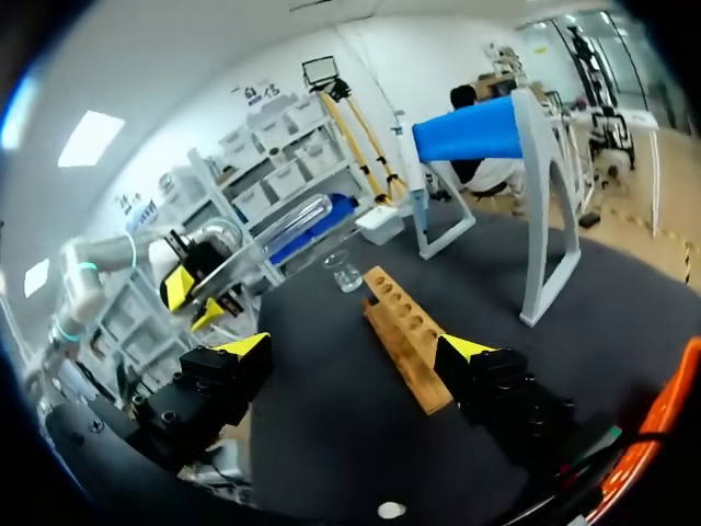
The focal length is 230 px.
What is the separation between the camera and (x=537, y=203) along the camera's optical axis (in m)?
0.18

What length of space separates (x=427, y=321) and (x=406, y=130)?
301 millimetres

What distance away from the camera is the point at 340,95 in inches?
69.97

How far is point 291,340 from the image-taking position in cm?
49.6

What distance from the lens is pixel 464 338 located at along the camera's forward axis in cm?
28.9

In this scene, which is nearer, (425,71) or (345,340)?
(345,340)

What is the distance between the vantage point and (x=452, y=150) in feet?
0.93

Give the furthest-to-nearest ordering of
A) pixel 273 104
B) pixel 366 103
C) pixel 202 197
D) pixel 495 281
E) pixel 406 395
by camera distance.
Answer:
pixel 366 103, pixel 273 104, pixel 202 197, pixel 495 281, pixel 406 395

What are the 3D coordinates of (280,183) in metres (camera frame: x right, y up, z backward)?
(-0.583, 0.567, -1.698)

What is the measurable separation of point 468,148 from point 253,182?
7.335 ft

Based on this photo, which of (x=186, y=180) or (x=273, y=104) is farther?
(x=273, y=104)

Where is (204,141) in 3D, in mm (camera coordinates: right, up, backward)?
(-1596, 1203, -1847)

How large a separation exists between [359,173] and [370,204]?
0.53 metres

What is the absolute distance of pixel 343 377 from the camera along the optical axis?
340 mm

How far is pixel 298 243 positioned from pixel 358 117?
1264 mm

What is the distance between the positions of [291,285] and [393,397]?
565 millimetres

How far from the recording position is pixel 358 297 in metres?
0.51

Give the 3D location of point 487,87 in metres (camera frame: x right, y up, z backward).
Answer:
(1.262, 1.598, -1.479)

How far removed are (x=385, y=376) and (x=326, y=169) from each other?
1790 millimetres

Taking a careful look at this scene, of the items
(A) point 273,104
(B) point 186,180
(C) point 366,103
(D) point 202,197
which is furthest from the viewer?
(C) point 366,103

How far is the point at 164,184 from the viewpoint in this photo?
4.710 feet

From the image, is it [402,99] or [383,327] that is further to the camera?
[402,99]

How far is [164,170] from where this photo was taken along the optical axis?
1782 millimetres
